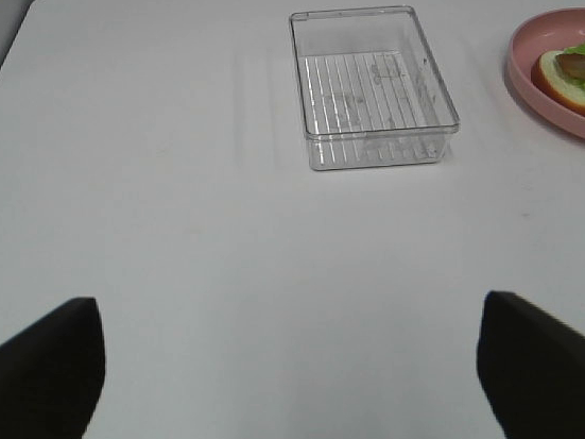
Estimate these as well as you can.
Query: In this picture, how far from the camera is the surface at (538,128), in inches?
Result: Roughly 20.1 inches.
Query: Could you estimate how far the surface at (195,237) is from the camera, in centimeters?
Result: Roughly 43.4 centimeters.
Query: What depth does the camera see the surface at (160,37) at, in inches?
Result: Roughly 23.9 inches.
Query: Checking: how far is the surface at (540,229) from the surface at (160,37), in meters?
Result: Roughly 0.455 meters.
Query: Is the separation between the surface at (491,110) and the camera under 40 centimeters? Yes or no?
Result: No.
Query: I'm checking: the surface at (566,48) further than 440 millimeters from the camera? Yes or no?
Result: Yes.
